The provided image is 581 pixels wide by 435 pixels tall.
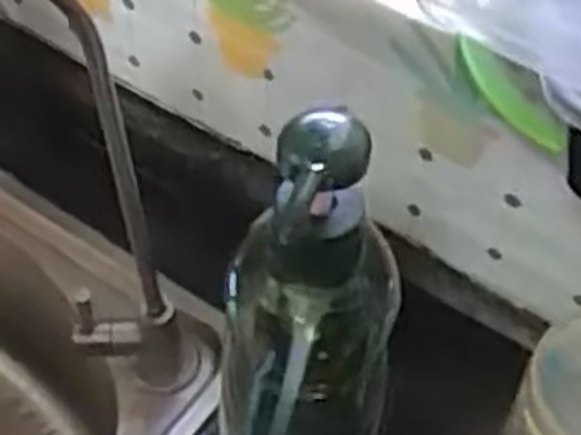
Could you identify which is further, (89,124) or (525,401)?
(89,124)

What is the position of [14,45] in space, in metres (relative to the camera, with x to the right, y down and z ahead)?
(-0.189, -0.119, 0.732)

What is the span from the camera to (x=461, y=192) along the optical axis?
57.6cm

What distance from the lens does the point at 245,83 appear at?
0.623 m

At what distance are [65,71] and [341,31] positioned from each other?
0.239 meters

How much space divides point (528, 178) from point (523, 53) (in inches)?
6.69

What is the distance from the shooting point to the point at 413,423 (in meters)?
0.673

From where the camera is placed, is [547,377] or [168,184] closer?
[547,377]

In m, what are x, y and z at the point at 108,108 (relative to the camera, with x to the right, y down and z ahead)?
(-0.084, -0.050, 0.496)

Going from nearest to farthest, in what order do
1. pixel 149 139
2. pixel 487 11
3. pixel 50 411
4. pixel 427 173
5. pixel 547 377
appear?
pixel 487 11 < pixel 547 377 < pixel 427 173 < pixel 149 139 < pixel 50 411

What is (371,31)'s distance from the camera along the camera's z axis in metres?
0.537

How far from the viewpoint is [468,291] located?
2.029 ft

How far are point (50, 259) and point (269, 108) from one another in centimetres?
18.8

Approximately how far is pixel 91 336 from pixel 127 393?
0.048 meters

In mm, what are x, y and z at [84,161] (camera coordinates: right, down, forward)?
(-149, -41, 779)

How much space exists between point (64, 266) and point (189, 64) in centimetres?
16.2

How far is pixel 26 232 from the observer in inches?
27.54

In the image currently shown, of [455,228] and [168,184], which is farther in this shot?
[168,184]

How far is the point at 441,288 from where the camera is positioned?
625mm

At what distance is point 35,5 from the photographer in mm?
703

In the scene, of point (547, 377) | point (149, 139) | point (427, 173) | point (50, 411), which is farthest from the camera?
point (50, 411)

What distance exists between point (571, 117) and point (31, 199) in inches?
16.60

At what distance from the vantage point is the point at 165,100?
2.228 feet
